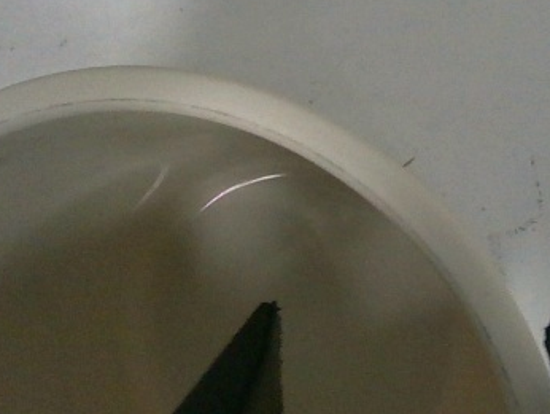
Q: Quick one: depth of the point at (377, 169)?
A: 7.6cm
Q: In this picture, how far from the camera is the point at (205, 308)?
A: 15.6cm
Q: Find the real distance, not the image one, between the point at (377, 169) and the point at (325, 277).
A: 7.7cm
Q: Where along the depth axis is the point at (382, 257), counting from the camera?
A: 14.7cm
